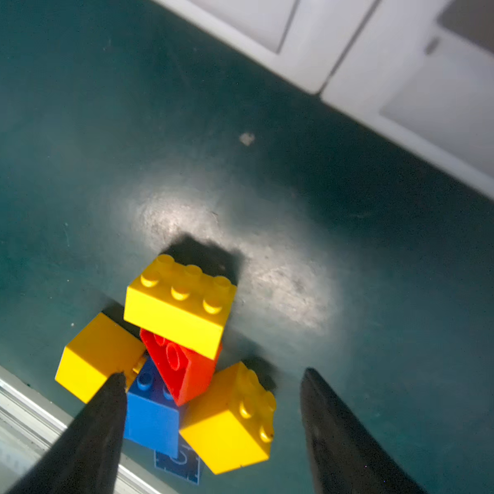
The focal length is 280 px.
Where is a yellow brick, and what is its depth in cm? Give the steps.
Position in the image: (179, 308)
Opposite edges: (130, 283), (226, 321)
Size in pixels = √((226 - 130)² + (321 - 283)²) = 103 px
Real size ≈ 4.8 cm
Depth = focal length × real size / size in pixels = 280 × 4.8 / 103 = 13.0 cm
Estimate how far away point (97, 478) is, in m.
0.08
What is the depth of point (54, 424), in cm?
25.2
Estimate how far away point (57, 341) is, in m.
0.21
